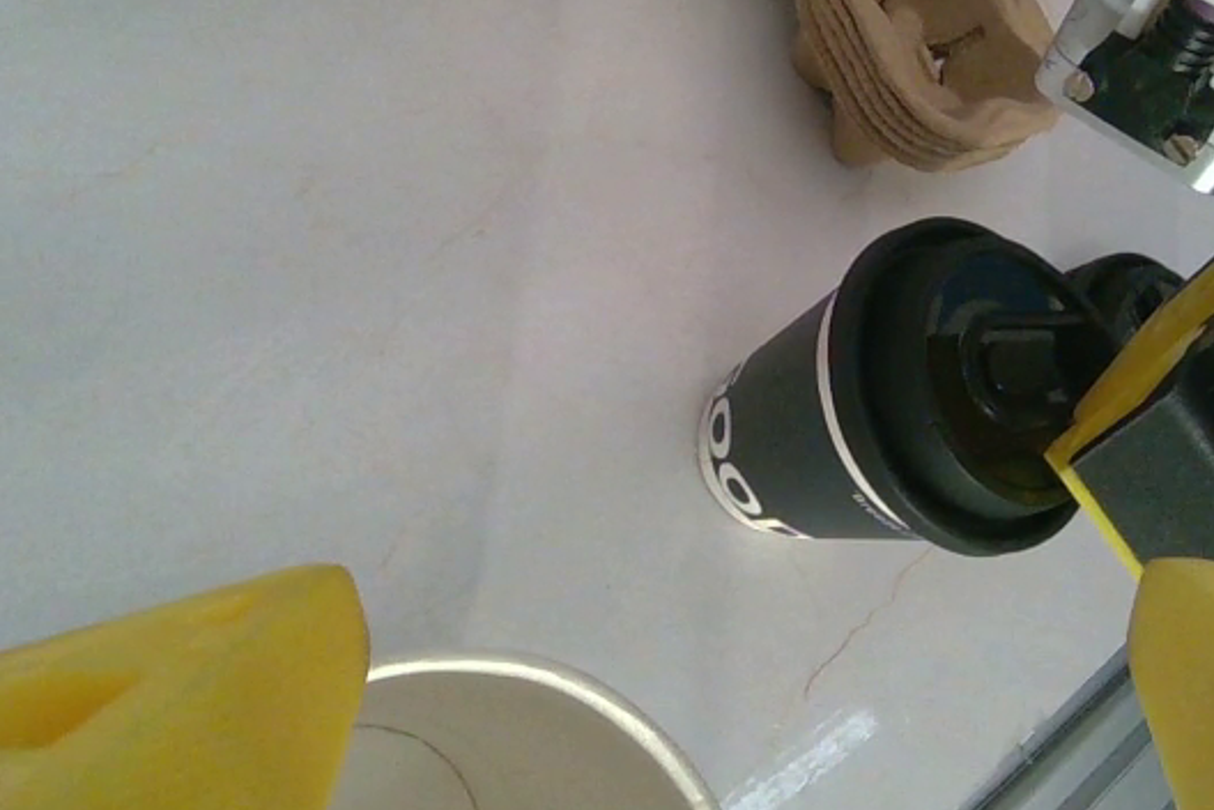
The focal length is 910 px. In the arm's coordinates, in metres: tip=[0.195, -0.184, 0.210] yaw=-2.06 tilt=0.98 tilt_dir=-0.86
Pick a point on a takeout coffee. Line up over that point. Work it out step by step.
Takeout coffee: pixel (879, 410)
Spot straight below the gripper: (416, 659)
Error right in the picture ≈ 0.081 m
Error up in the picture ≈ 0.053 m
Picture right, in the arm's axes = (cos(yaw), sin(yaw)) = (cos(-2.06), sin(-2.06)) = (-0.470, -0.883)
Picture up, in the arm's axes = (-sin(yaw), cos(yaw)) = (0.883, -0.470)
Move = error right · picture right + error up · picture up = 0.081 · (-0.470, -0.883) + 0.053 · (0.883, -0.470) = (0.009, -0.096) m
New position = tip + move = (0.195, -0.184) + (0.009, -0.096) = (0.204, -0.280) m
Length of the move = √(0.009² + (-0.096)²) = 0.096 m
Lined up already (within 0.02 m)? 0.096 ≥ 0.02, so no
